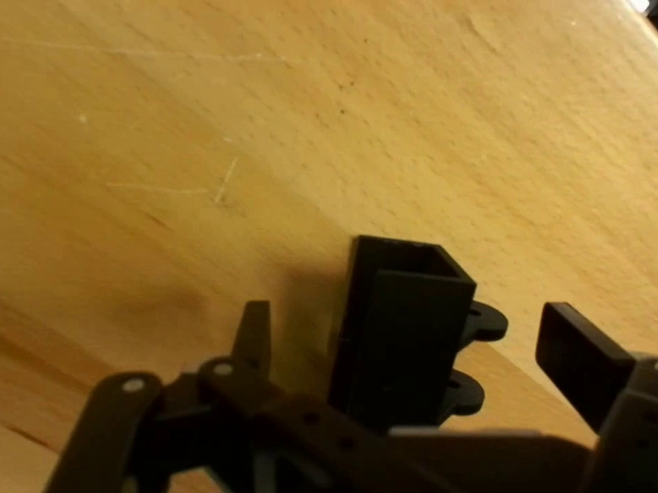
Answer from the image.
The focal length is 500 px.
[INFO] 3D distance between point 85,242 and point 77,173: 2.4 cm
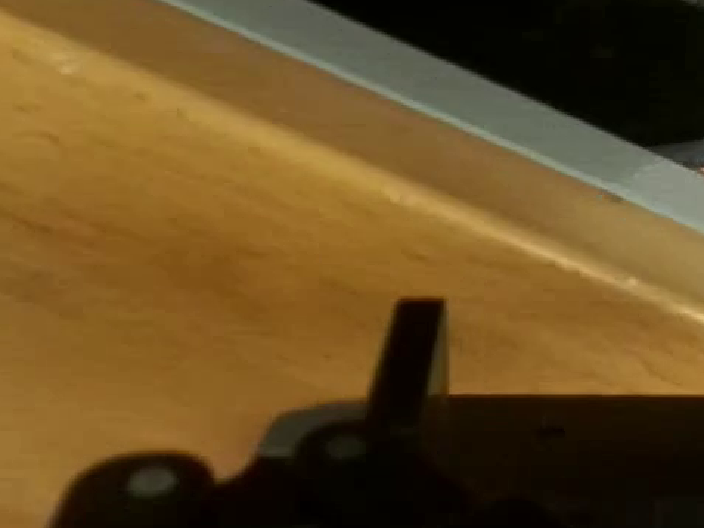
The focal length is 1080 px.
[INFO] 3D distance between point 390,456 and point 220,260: 11.2 cm
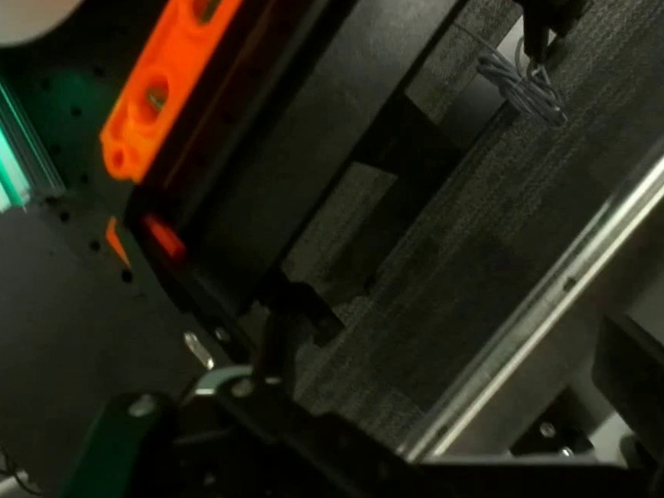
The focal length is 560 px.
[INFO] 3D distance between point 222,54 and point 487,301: 90.6 cm
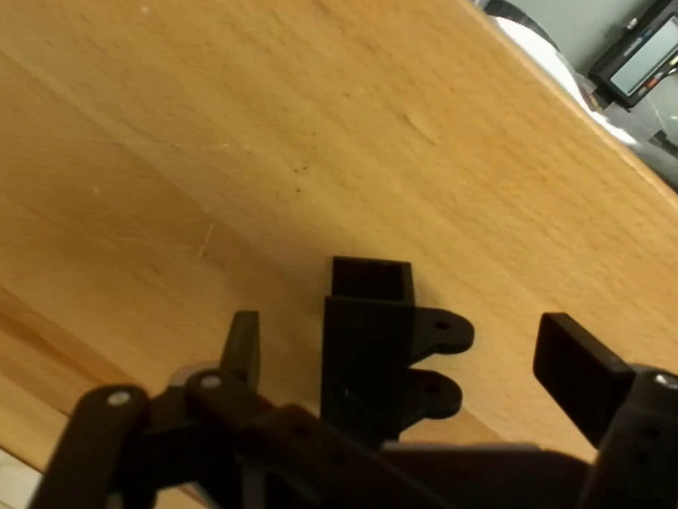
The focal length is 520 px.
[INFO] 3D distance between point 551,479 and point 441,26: 13.5 cm
